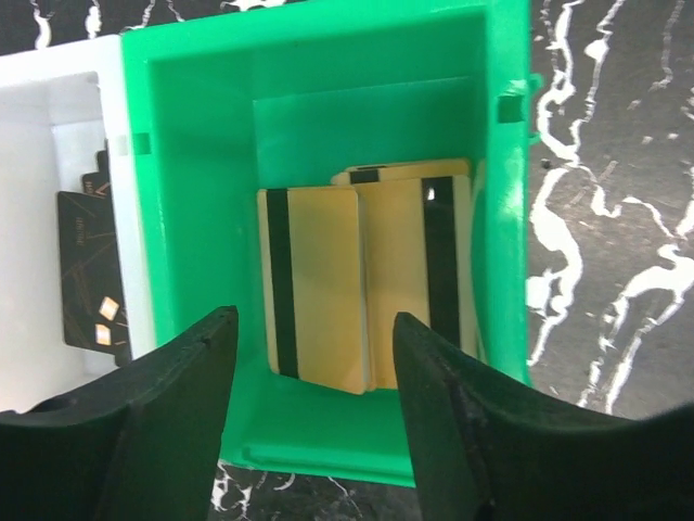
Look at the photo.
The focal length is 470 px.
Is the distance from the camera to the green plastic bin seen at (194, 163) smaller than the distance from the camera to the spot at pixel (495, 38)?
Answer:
no
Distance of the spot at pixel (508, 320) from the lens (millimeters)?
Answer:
132mm
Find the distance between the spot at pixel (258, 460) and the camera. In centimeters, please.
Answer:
19.6cm
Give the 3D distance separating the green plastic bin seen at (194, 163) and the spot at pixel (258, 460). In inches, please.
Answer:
4.9in
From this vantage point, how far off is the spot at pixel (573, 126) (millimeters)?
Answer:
188mm
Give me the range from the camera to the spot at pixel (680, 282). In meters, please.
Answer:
0.188m
